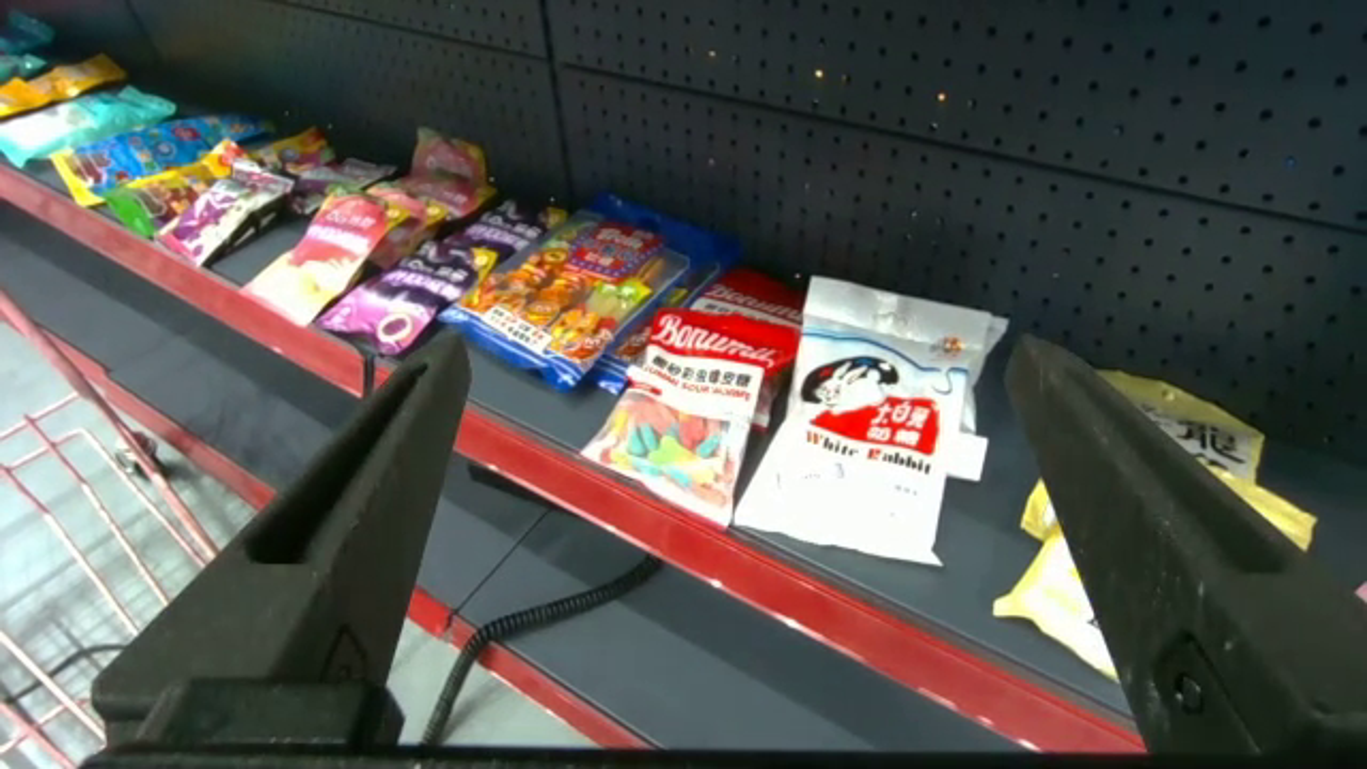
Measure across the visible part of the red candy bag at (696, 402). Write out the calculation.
Physical size ≈ 10.0 cm
Endpoints: (630, 376), (750, 423)
Size in pixels = sqrt((750 - 630)^2 + (423 - 376)^2) = 129 px
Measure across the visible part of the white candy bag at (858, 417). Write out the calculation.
Physical size ≈ 13.7 cm
Endpoints: (788, 401), (984, 447)
Size in pixels = sqrt((984 - 788)^2 + (447 - 401)^2) = 201 px
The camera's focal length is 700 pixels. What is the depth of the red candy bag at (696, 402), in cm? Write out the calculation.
Distance from the camera = focal length * physical size / size in pixels = 700 * 10.0 / 129 = 54.3 cm
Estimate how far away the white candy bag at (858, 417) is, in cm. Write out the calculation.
Distance from the camera = focal length * physical size / size in pixels = 700 * 13.7 / 201 = 47.7 cm
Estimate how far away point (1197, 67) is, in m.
0.427
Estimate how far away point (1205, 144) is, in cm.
44.9
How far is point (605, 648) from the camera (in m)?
0.834
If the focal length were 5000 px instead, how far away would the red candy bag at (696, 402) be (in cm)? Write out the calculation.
Distance from the camera = focal length * physical size / size in pixels = 5000 * 10.0 / 129 = 387.6 cm
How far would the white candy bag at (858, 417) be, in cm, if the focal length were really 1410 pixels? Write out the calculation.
Distance from the camera = focal length * physical size / size in pixels = 1410 * 13.7 / 201 = 96.1 cm
